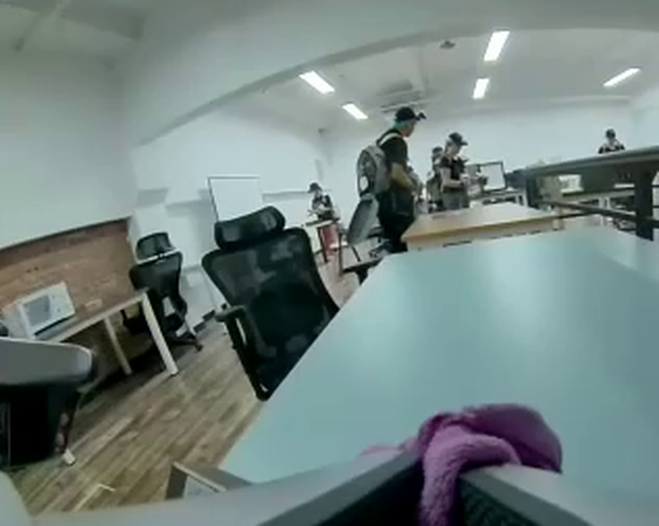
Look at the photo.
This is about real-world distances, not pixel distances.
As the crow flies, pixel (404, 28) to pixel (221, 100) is 1.67 meters.
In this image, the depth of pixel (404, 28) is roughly 2.03 meters.
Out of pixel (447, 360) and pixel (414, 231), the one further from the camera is pixel (414, 231).
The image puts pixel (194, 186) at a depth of 3.95 meters.
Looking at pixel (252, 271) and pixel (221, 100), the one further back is pixel (221, 100).
